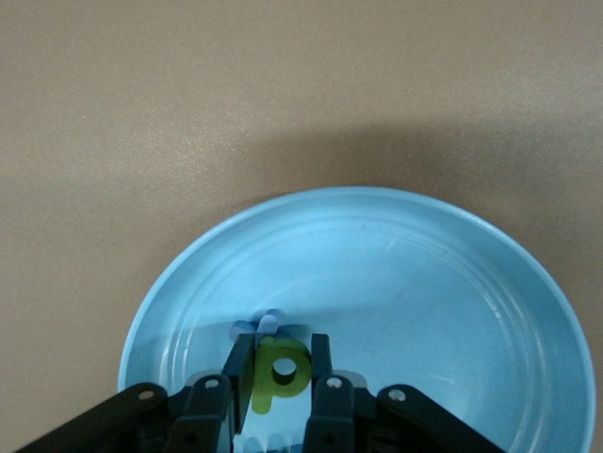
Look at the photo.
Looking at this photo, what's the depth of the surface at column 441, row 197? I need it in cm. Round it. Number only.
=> 16
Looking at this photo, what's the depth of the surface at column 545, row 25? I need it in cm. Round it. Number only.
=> 15
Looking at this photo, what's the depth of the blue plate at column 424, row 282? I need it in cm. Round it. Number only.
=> 16
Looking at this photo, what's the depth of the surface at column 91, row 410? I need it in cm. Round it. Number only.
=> 10
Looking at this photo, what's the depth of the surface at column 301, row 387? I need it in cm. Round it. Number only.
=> 15
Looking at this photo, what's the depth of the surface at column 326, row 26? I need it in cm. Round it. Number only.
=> 15
